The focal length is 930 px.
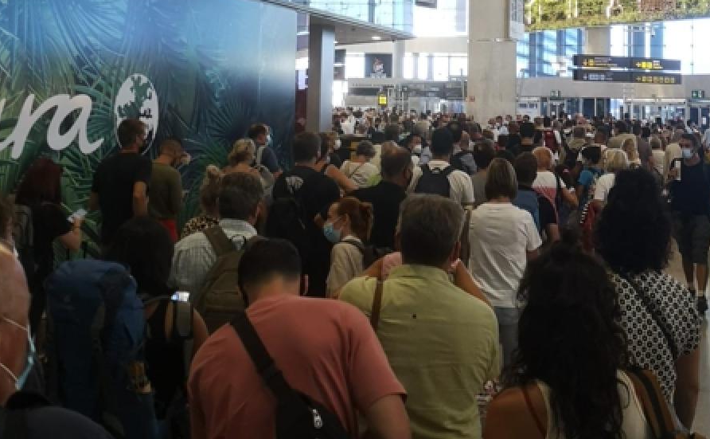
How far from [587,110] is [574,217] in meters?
34.9

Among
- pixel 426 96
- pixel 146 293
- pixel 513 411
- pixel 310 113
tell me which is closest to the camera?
pixel 513 411

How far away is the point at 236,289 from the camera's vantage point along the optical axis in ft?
13.3

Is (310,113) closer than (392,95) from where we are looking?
Yes

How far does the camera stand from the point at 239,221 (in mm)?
4826

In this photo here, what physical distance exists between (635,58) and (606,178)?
2959 cm

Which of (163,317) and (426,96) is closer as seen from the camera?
(163,317)

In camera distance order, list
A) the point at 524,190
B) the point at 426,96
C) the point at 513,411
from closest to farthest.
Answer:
the point at 513,411, the point at 524,190, the point at 426,96

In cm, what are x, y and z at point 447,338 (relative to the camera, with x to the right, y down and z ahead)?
(31, 39, 307)

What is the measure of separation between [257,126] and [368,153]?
168 centimetres

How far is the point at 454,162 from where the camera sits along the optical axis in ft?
32.5

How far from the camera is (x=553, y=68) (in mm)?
60511

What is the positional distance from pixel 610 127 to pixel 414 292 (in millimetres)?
17868

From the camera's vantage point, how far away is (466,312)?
310 cm

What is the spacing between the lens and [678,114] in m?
47.0

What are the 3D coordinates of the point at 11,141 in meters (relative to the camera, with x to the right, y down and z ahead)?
(-3.10, -0.71, 8.55)

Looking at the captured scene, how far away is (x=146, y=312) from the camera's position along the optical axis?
3.47 metres

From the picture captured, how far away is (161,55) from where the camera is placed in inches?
423

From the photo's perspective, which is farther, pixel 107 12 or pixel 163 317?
pixel 107 12

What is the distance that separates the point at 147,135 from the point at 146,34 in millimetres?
1124

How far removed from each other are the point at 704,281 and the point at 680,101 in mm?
33714

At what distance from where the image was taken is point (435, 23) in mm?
76925

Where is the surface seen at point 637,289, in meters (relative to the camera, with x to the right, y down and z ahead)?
(0.95, 0.24, 3.11)
